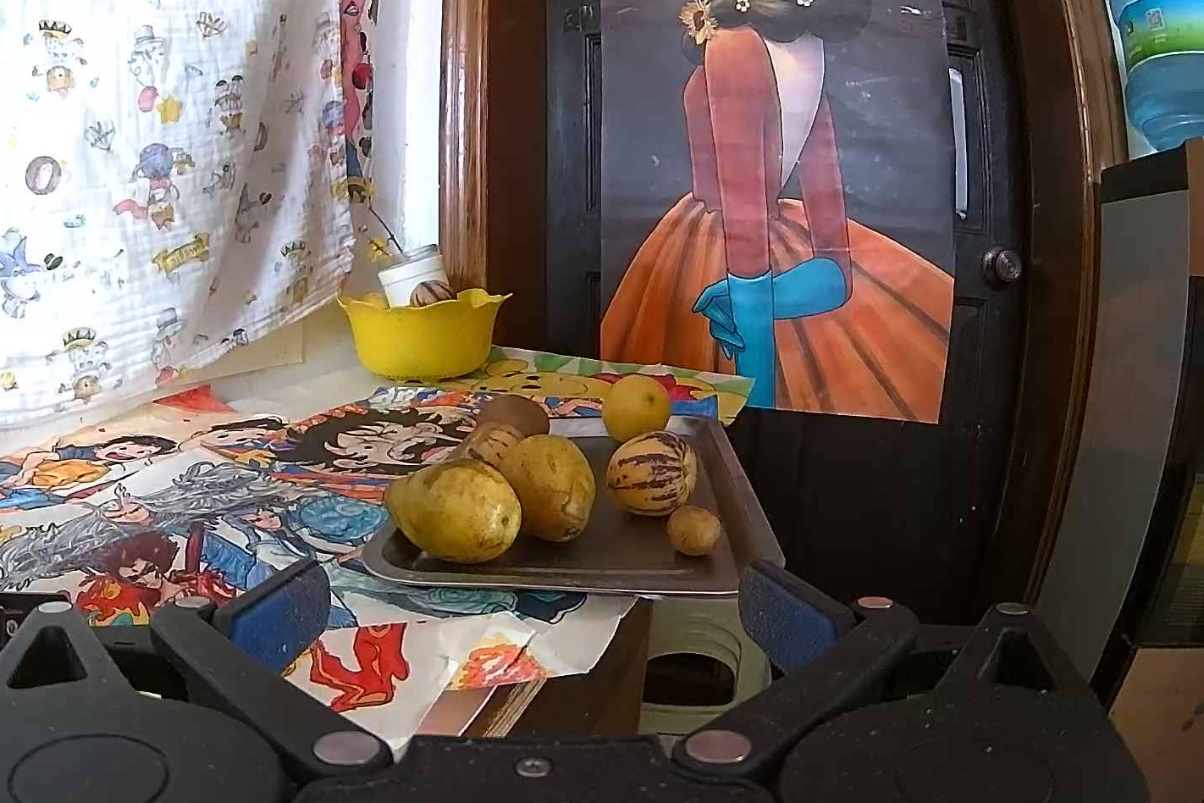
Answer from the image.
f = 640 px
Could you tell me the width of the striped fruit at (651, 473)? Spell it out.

five centimetres

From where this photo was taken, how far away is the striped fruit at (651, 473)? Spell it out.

thirty-four centimetres

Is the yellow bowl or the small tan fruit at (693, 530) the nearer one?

the small tan fruit

